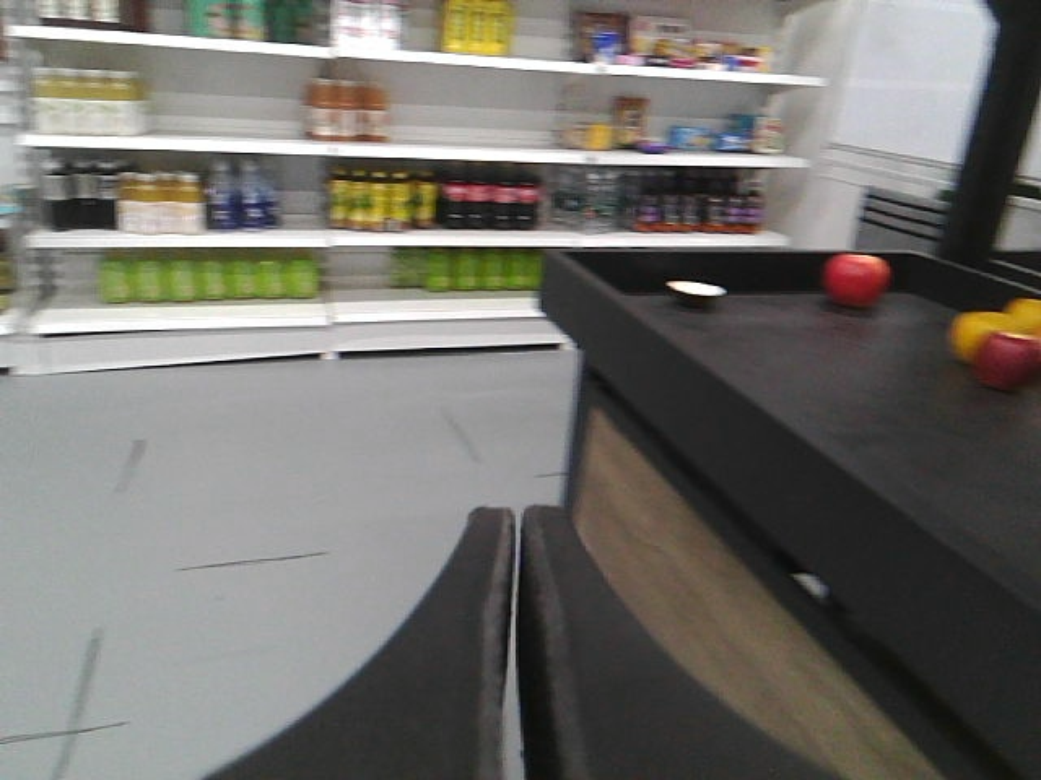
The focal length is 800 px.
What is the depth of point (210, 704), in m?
1.35
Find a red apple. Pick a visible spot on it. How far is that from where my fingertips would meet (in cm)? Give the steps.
Where the fingertips would meet: at (516, 567), depth ≈ 12.0 cm
Red apple: at (854, 280), depth ≈ 129.6 cm
Ahead = object depth − fingertip depth = 129.6 − 12.0 = 117.6 cm
Right of the fingertips ≈ 54.4 cm
Down from the fingertips ≈ -17.0 cm
Total distance = √(ahead² + right² + down²) = √(117.6² + 54.4² + (-17.0)²) = 130.7 cm
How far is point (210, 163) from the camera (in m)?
2.84
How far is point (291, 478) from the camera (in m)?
2.07
